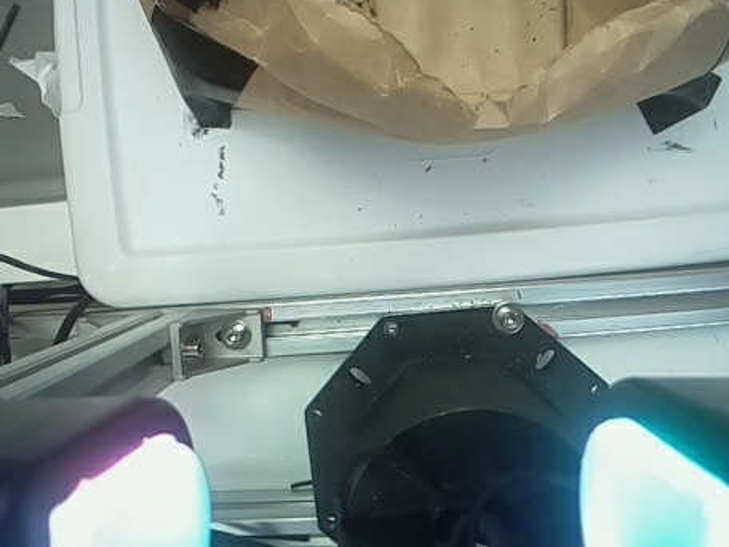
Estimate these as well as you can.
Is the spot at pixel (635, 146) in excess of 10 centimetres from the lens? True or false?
True.

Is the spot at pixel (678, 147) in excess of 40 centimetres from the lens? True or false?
False.

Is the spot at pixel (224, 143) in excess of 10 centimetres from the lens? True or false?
True.

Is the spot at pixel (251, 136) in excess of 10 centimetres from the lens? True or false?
True.

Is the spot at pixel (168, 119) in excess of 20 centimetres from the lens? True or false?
True.

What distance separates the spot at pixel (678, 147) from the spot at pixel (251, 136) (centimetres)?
Around 22.0 centimetres.

